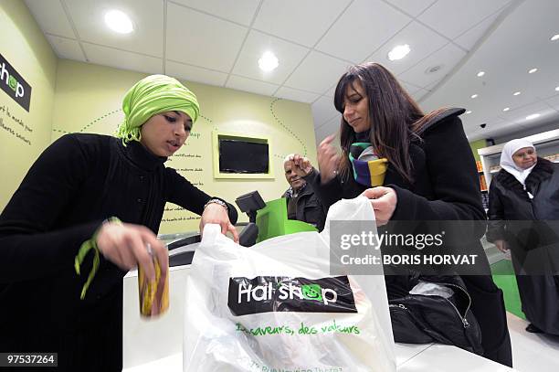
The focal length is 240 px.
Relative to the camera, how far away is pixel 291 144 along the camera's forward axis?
280cm

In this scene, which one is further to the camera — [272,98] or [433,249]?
[272,98]

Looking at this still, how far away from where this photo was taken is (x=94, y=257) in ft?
1.37

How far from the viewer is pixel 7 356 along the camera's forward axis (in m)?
0.52

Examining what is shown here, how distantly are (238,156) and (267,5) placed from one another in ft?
4.26

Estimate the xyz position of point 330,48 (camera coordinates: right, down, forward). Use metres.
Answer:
(0.44, -1.20, 2.07)

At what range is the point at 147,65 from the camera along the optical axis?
2.07 meters

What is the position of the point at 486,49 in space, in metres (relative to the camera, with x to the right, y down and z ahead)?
(2.03, -1.33, 2.32)

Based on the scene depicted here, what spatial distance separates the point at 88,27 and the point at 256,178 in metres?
1.73

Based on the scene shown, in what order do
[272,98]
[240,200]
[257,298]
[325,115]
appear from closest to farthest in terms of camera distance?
[257,298] < [240,200] < [272,98] < [325,115]

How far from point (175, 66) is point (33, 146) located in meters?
1.19

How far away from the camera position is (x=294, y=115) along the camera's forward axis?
2869 millimetres

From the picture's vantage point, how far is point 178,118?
29.5 inches

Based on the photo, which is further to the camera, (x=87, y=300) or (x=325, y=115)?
(x=325, y=115)

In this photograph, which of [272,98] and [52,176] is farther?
[272,98]

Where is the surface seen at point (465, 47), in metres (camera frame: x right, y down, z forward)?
(1.79, -1.34, 2.28)

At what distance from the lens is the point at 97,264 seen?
16.5 inches

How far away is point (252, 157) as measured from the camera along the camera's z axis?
2525mm

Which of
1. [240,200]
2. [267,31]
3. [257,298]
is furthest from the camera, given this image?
[267,31]

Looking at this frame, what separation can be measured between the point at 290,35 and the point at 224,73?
0.73 m

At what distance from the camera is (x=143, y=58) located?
6.47 feet

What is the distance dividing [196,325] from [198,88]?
8.03 ft

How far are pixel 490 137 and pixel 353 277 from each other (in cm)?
790
